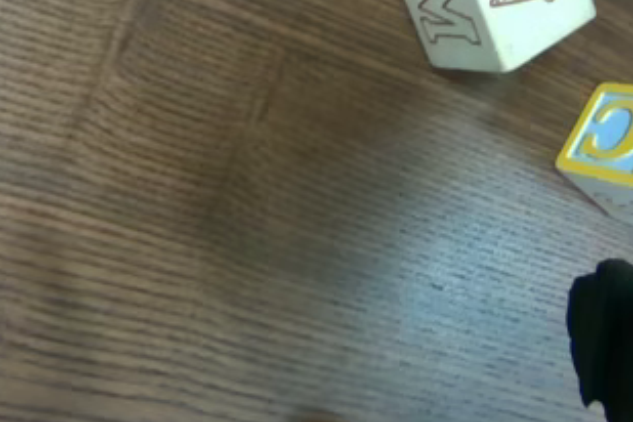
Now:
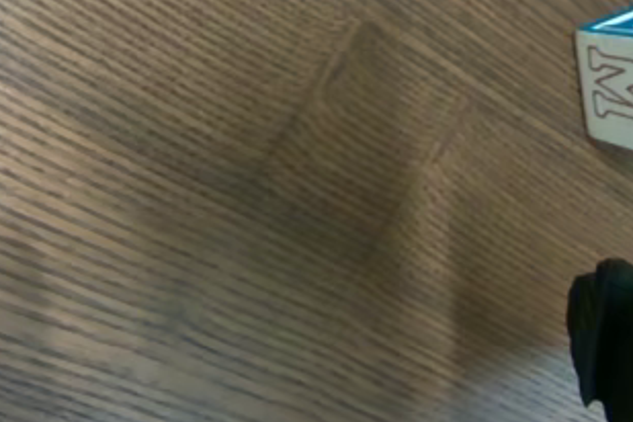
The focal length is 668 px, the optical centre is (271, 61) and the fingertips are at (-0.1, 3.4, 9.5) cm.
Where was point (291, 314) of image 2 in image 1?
[132, 301]
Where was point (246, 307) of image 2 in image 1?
[78, 301]
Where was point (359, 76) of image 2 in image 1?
[152, 44]
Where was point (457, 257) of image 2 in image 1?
[311, 214]
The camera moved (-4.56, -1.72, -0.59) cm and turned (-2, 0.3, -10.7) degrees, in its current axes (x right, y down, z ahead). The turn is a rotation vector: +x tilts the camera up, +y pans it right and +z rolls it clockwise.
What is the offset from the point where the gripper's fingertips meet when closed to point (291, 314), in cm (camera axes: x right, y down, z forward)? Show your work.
In image 1: (132, 301)
Lens distortion: small
Corrected for the turn = (132, 301) rotated by (2, -0.3, 10.7) degrees = (90, 246)
Disparity in x = 90 − 291 = -201 px
Pixels from centre = 90 − 271 = -181 px
Depth = (focal length × move right − pixels from centre × move ahead) ÷ disparity = (668 × (-4.56) − (-181) × (-0.59)) ÷ (-201) = (-3046.08 − 106.79) ÷ (-201) = -3152.87 ÷ (-201) = 15.7 cm
Right of the camera = (x − centre x) × depth ÷ focal length = (291 − 271) × 15.7 ÷ 668 = 0.5 cm
Down from the camera = (y − centre y) × depth ÷ focal length = (314 − 61) × 15.7 ÷ 668 = 5.9 cm
Offset = (right, down, depth) − fingertips = (0.5, 5.9, 15.7) − (-0.1, 3.4, 9.5) = (0.6, 2.5, 6.2) cm
Between the fingers? no
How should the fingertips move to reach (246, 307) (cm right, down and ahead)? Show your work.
In image 1: (78, 301)
Lens distortion: small
Corrected for the turn = (78, 301) rotated by (2, -0.3, 10.7) degrees = (38, 236)
Disparity in x = 38 − 246 = -208 px
Pixels from centre = 38 − 271 = -233 px
Depth = (focal length × move right − pixels from centre × move ahead) ÷ disparity = (668 × (-4.56) − (-233) × (-0.59)) ÷ (-208) = (-3046.08 − 137.47) ÷ (-208) = -3183.55 ÷ (-208) = 15.3 cm
Right of the camera = (x − centre x) × depth ÷ focal length = (246 − 271) × 15.3 ÷ 668 = -0.6 cm
Down from the camera = (y − centre y) × depth ÷ focal length = (307 − 61) × 15.3 ÷ 668 = 5.6 cm
Offset = (right, down, depth) − fingertips = (-0.6, 5.6, 15.3) − (-0.1, 3.4, 9.5) = (-0.5, 2.2, 5.8) cm
Between the fingers? no
